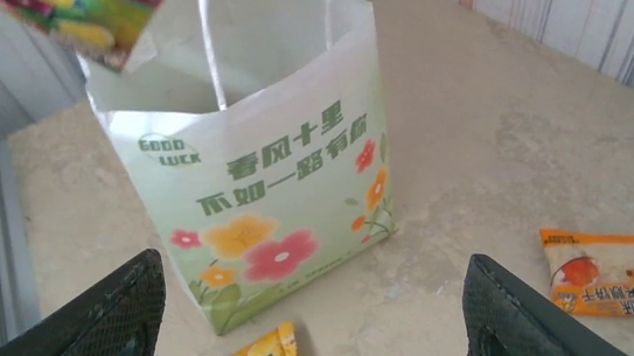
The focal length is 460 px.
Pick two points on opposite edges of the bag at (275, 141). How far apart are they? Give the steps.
True size: about 26.7 cm
Edges: (196, 5), (345, 259)
Apparent size = sqrt((345 - 196)^2 + (259 - 5)^2) = 294 px
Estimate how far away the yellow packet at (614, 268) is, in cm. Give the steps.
True size: about 7.4 cm
Edges: (611, 315), (617, 234)
Apparent size = sqrt((617 - 611)^2 + (315 - 234)^2) = 81 px
Depth = focal length * true size / apparent size = 460 * 7.4 / 81 = 42.0 cm
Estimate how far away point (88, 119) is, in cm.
68.9
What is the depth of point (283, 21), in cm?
41.4
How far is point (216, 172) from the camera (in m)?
0.282
